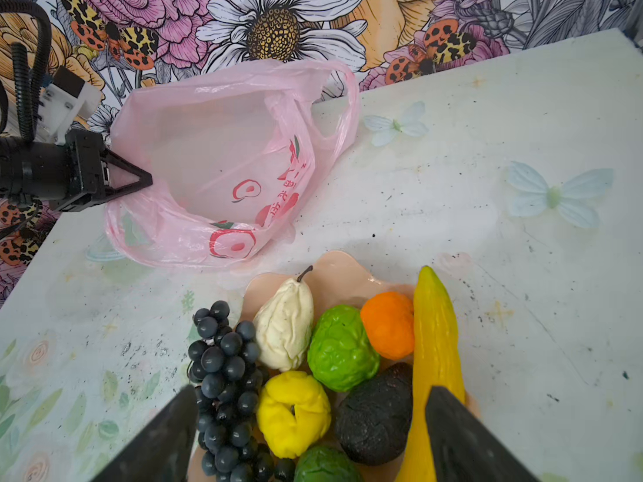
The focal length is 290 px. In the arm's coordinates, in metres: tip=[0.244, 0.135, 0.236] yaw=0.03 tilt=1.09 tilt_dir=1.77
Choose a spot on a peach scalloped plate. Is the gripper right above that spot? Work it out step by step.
Peach scalloped plate: pixel (337, 267)
Going straight down, the gripper lands at: (377, 430)
Offset right in the picture ≈ -0.025 m
Offset up in the picture ≈ 0.140 m
Picture right, in the arm's axes = (cos(yaw), sin(yaw)) = (cos(0.03), sin(0.03)) = (1.000, 0.030)
Picture up, in the arm's axes = (-sin(yaw), cos(yaw)) = (-0.030, 1.000)
Move = offset right · picture right + offset up · picture up = -0.025 · (1.000, 0.030) + 0.140 · (-0.030, 1.000) = (-0.029, 0.139) m
New position = tip + move = (0.244, 0.135) + (-0.029, 0.139) = (0.215, 0.274) m
Length of the move = √((-0.029)² + 0.139²) = 0.142 m
Lined up (within 0.02 m)? 0.142 ≥ 0.02, so no
